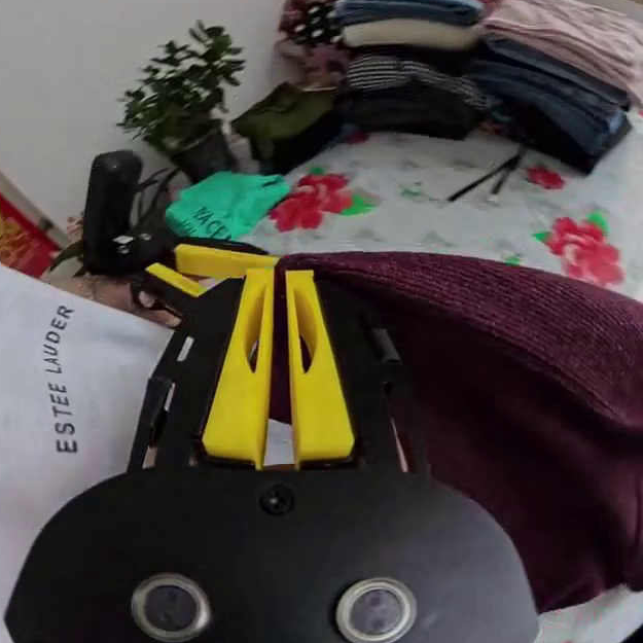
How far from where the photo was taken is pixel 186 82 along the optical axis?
785 mm

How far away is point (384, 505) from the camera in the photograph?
51mm

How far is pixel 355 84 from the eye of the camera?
2.706 feet

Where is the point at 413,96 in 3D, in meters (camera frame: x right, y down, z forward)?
(0.358, -0.752, 0.795)

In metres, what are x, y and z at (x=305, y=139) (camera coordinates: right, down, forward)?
(-0.039, -0.656, 0.919)

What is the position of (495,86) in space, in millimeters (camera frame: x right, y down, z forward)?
(592, -682, 634)

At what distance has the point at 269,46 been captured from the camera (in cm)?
126.3

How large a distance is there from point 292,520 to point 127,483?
0.034 m

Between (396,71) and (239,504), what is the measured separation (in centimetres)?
112.5

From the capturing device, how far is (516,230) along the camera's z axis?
60.5 cm

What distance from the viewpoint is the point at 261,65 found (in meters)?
1.324

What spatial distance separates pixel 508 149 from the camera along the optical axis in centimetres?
74.2

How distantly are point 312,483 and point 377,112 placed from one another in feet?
3.823

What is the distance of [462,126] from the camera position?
0.790 m

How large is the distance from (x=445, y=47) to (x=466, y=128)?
27.9 cm

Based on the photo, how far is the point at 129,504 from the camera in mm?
43

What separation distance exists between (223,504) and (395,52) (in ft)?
3.736
